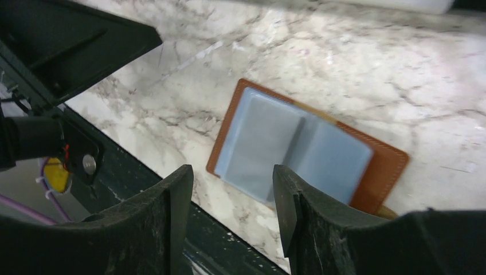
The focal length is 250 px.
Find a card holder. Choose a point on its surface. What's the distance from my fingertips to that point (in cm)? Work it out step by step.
Where the fingertips would meet: pixel (233, 169), depth ≈ 14.9 cm
Card holder: pixel (275, 132), depth ≈ 22.1 cm
Forward = object depth - fingertip depth = 22.1 - 14.9 = 7.2 cm
Right of the fingertips ≈ 3.4 cm
Down from the fingertips ≈ -2.5 cm
Total distance = √(forward² + right² + down²) = √(7.2² + 3.4² + (-2.5)²) = 8.3 cm
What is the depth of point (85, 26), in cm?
15.2
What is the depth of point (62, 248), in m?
0.045
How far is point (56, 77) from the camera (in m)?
0.153
